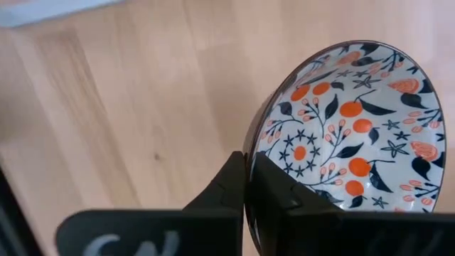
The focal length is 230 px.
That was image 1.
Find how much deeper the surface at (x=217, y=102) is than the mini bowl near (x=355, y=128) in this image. Estimated 0.090 m.
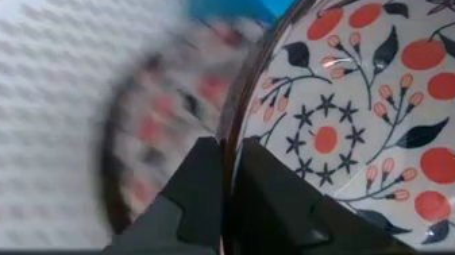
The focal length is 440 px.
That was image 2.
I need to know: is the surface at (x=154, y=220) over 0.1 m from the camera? no
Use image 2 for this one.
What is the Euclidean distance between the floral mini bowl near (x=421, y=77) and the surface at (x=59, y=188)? Around 0.173 m.
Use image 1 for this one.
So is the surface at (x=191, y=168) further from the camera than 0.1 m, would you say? yes
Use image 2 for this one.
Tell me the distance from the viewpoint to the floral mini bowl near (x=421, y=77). 0.159 m.
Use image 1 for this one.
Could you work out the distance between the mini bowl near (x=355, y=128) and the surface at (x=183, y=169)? About 0.162 m.
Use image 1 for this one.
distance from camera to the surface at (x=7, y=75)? The surface at (x=7, y=75) sits about 0.197 m away.
